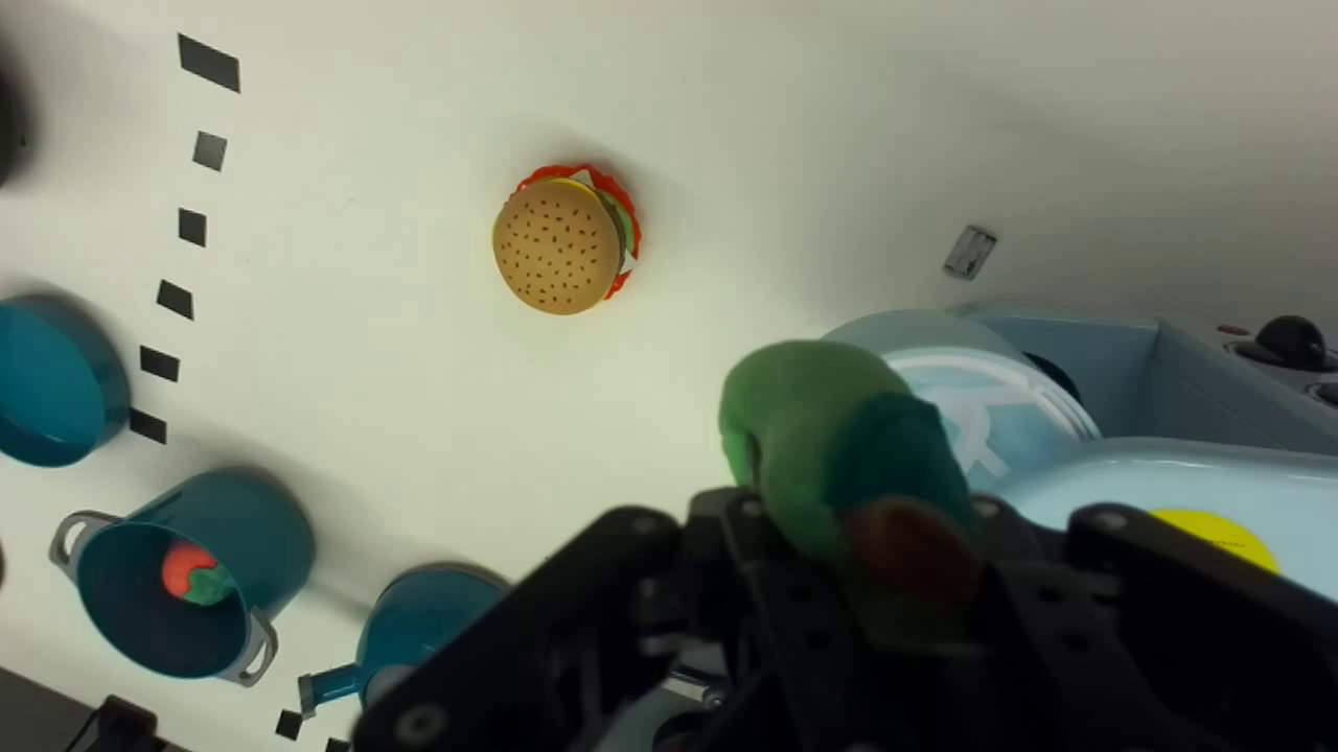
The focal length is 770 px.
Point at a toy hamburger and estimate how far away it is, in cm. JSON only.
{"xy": [564, 231], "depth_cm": 37.6}
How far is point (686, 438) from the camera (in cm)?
46.8
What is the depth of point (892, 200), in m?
0.407
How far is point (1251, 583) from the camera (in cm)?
10.6
